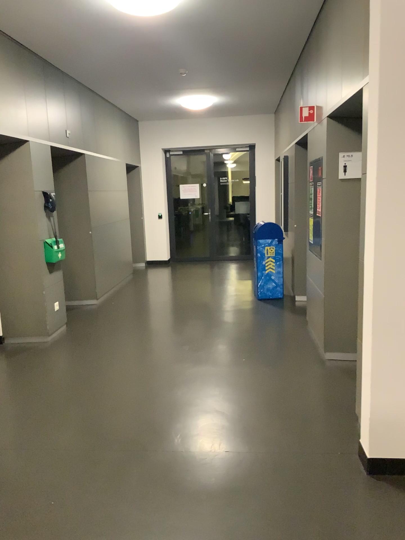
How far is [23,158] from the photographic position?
4496 millimetres

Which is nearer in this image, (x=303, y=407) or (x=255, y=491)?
(x=255, y=491)

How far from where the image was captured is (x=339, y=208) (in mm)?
3803

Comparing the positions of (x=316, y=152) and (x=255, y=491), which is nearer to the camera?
(x=255, y=491)

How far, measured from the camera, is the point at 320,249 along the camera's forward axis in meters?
3.88

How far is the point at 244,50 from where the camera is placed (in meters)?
4.72

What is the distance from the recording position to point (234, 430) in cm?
287

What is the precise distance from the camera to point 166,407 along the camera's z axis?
3209 mm

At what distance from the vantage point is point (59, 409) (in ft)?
10.6

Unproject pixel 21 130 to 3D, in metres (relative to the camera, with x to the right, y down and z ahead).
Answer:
(-1.71, -1.26, 4.26)

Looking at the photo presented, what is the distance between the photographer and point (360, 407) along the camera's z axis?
7.84 ft

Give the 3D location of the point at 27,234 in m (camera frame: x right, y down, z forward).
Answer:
(-1.79, -0.31, 4.62)

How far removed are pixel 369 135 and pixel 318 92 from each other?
1.92 metres

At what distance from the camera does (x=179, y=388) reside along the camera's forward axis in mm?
3518

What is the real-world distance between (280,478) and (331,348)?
1.81 meters

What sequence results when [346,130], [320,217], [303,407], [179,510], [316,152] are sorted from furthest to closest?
[316,152] > [320,217] > [346,130] > [303,407] > [179,510]

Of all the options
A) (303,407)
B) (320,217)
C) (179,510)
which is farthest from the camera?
(320,217)

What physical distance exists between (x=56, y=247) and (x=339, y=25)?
134 inches

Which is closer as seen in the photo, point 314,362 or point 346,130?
point 346,130

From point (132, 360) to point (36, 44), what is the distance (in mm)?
3114

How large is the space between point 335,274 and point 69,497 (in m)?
2.68

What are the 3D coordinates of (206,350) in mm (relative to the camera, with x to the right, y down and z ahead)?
(49, 829, 4328)

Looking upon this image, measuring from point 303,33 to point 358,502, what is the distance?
3.89 metres
